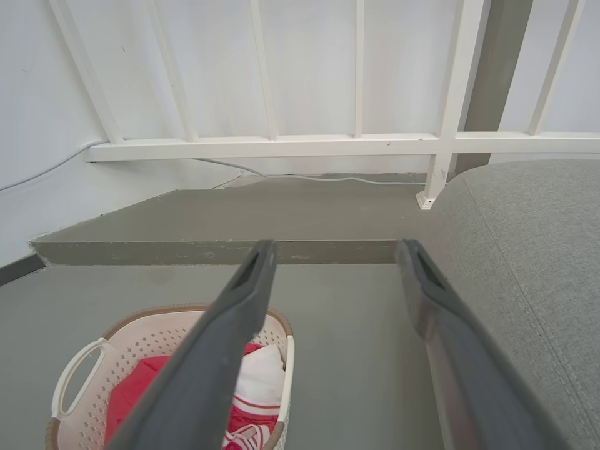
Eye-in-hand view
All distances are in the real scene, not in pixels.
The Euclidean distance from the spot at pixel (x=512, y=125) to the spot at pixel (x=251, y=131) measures 775 millimetres.
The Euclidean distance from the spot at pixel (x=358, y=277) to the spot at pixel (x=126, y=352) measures 458 millimetres.
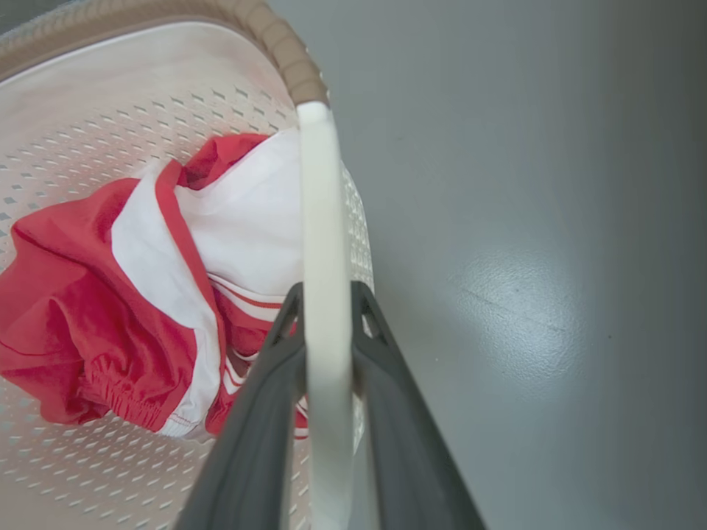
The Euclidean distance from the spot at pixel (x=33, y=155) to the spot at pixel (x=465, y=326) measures 293 millimetres.
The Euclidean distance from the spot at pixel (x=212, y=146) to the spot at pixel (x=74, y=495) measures 220 millimetres.
